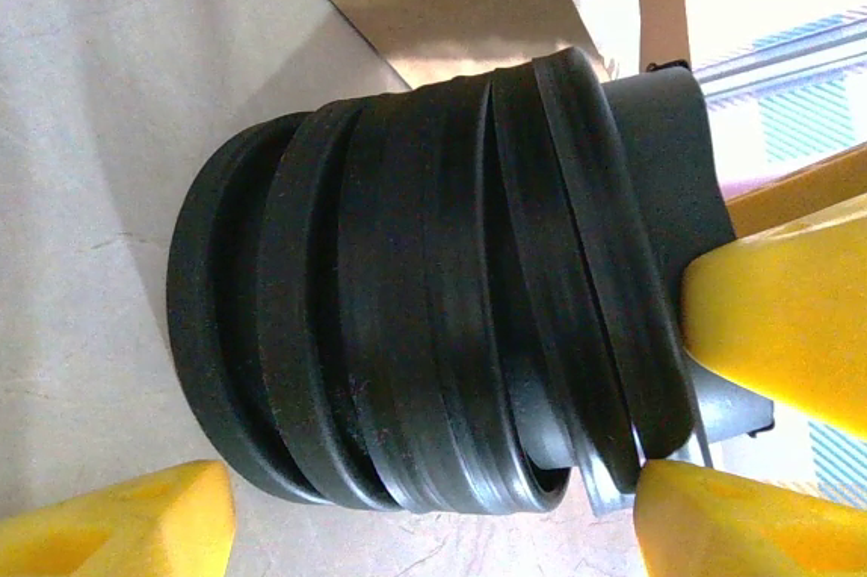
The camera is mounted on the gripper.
Question: Robot, is the takeout coffee at (390, 311) under 0.07 m from your finger tips?
1. No 2. Yes
Answer: 2.

